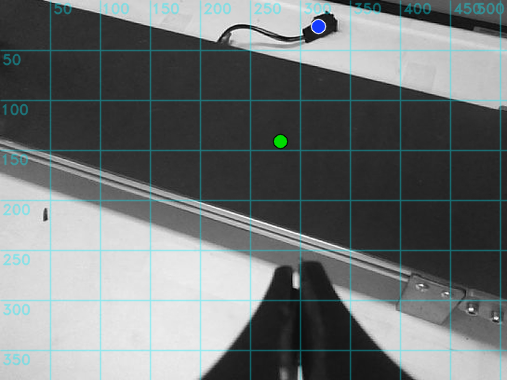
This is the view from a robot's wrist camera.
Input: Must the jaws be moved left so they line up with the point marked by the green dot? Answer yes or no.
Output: yes
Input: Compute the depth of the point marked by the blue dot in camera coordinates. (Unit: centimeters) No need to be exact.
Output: In this image, the depth of the point marked by the blue dot is roughly 50 cm.
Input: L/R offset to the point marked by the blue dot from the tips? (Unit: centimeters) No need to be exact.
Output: Centering the tool tip on the point marked by the blue dot calls for a sideways translation of 2 cm right.
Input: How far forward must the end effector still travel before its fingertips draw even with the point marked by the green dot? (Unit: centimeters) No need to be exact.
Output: Projected onto the approach axis, the distance from the fingertips to the point marked by the green dot comes to 23 cm.
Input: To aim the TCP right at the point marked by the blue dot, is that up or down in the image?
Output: For pointing at the point marked by the blue dot, the required shift in the wrist image is up.
